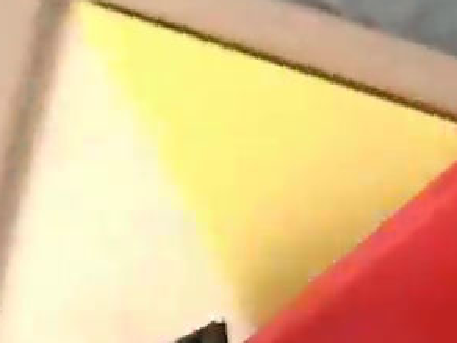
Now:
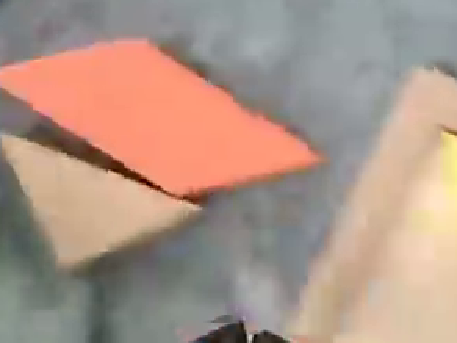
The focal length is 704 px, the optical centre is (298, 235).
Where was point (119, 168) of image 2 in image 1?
out of view
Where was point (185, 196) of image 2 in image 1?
out of view
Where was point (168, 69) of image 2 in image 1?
out of view
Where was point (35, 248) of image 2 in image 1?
out of view
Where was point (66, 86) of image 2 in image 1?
out of view
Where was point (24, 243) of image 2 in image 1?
out of view
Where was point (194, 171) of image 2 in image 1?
out of view
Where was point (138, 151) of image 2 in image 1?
out of view
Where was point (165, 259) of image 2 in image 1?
out of view
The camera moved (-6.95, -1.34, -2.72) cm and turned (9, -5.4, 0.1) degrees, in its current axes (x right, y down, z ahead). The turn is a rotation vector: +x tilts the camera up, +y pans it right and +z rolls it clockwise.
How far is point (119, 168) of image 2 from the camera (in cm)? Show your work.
Match in image 1: out of view, so can't triangulate
Depth by eye ~ 16.3 cm
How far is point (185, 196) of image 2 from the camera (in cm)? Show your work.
Match in image 1: out of view, so can't triangulate
Depth by eye ~ 16.0 cm
